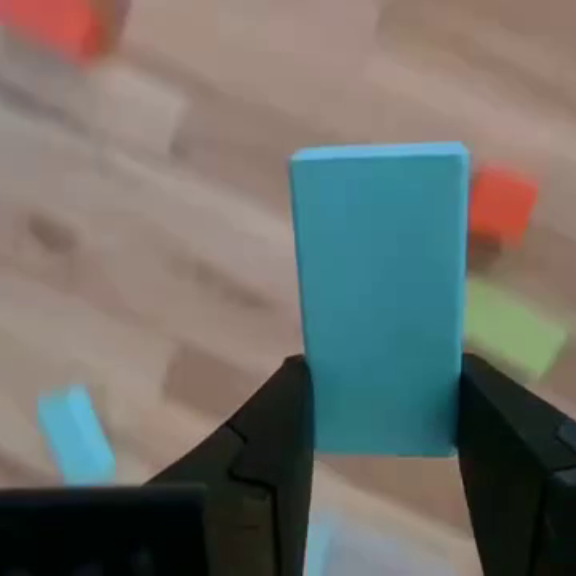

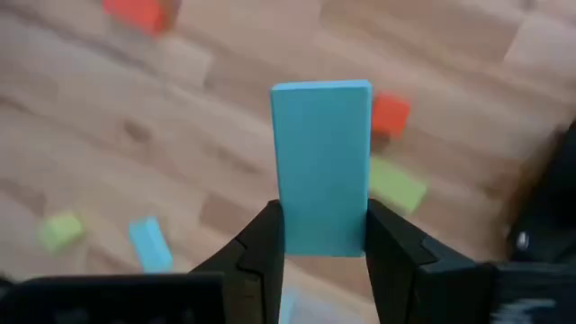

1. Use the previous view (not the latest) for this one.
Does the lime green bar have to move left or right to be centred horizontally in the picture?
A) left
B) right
A
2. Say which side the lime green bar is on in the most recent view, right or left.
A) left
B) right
B
